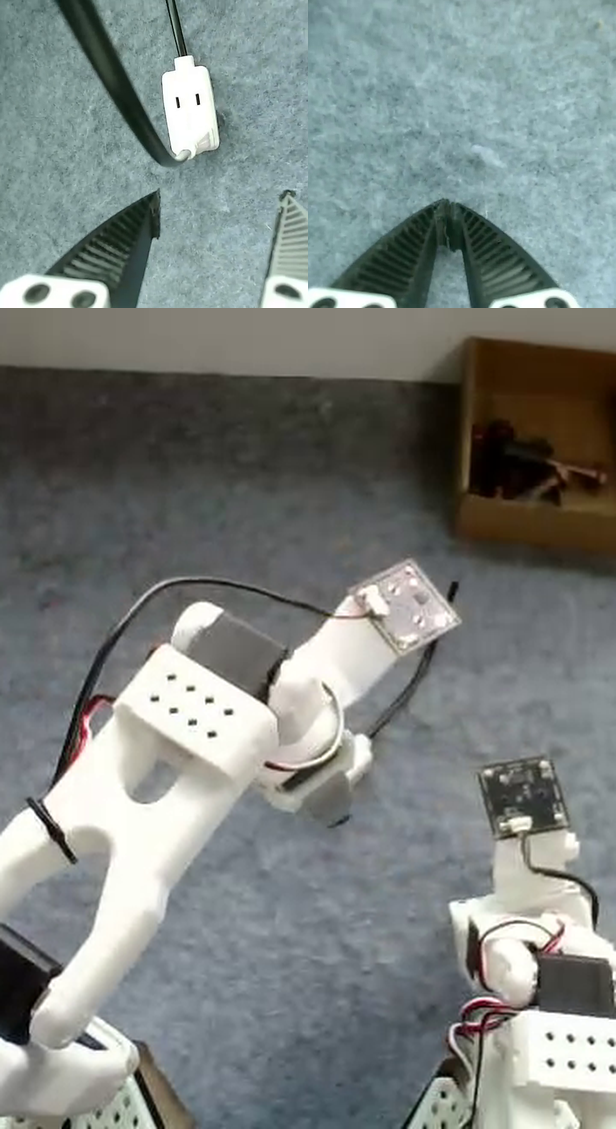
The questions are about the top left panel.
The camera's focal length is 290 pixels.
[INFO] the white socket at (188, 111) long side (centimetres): 5.7
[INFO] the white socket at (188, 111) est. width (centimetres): 2.9
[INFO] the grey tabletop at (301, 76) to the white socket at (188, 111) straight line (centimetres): 7.2
